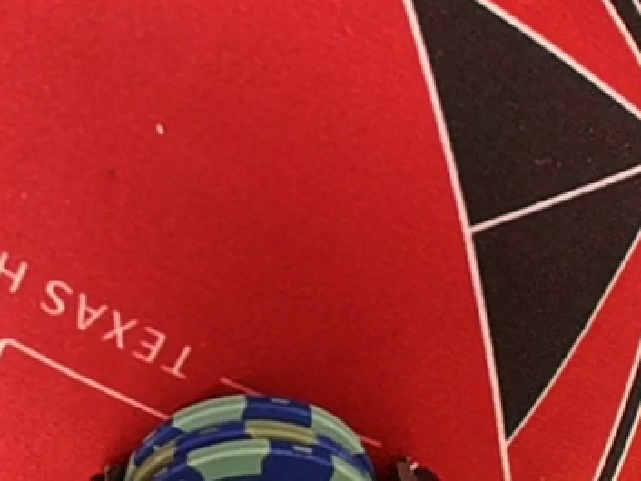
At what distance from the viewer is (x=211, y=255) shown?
0.277 feet

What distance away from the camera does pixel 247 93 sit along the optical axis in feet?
0.260

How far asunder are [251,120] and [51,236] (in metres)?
0.032

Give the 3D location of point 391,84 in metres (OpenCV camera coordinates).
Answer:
(0.010, -0.021, 0.082)

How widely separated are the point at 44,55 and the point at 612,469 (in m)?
0.123

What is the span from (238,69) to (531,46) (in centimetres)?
4.2

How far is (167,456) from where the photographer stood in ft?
0.265

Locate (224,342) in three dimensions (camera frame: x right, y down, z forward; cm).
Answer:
(-1.4, 1.5, 8.8)

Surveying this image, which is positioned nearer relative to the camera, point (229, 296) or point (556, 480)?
point (229, 296)

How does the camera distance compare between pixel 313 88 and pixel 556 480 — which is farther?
pixel 556 480

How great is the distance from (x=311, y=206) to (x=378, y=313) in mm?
19

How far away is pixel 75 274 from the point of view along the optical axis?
8.3 centimetres

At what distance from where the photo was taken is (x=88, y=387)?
0.088 metres

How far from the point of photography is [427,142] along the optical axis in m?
0.085

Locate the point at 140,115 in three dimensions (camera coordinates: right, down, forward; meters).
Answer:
(-0.024, -0.016, 0.078)

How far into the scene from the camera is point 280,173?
0.083 meters

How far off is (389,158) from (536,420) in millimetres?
54

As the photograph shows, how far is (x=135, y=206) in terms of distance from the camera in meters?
0.081

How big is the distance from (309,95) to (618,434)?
0.086 metres

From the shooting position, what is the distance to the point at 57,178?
7.8 cm
